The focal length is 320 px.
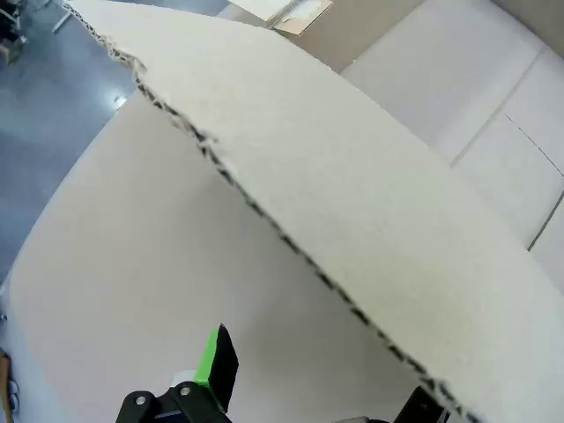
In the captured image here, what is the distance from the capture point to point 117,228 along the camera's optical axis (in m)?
0.30

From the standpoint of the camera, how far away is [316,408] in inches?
9.01

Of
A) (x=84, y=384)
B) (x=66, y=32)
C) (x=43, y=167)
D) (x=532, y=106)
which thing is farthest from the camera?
(x=66, y=32)

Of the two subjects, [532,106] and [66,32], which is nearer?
[532,106]

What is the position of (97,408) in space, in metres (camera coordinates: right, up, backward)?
(-0.213, -0.226, -0.280)

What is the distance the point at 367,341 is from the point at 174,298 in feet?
0.56

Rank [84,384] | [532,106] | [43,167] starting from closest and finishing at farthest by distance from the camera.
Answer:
1. [532,106]
2. [84,384]
3. [43,167]

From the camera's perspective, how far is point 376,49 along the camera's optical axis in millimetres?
256

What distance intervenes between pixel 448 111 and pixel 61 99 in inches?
85.78

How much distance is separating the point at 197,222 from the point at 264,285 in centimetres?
8.1

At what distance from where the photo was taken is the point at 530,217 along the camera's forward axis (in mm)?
207

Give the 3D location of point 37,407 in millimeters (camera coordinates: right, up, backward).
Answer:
(-362, -288, -308)

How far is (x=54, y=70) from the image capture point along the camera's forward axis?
170.2cm

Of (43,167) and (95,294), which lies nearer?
(95,294)

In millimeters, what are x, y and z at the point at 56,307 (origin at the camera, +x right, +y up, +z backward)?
(-271, -113, -309)

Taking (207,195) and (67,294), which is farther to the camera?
(67,294)

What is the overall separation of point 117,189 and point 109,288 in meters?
0.10

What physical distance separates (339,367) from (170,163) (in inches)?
9.26

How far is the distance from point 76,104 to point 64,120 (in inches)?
4.85

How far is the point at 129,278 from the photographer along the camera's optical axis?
285 millimetres

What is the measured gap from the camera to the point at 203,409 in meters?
0.08

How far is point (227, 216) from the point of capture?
26.8 centimetres

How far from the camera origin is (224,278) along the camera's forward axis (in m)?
0.26
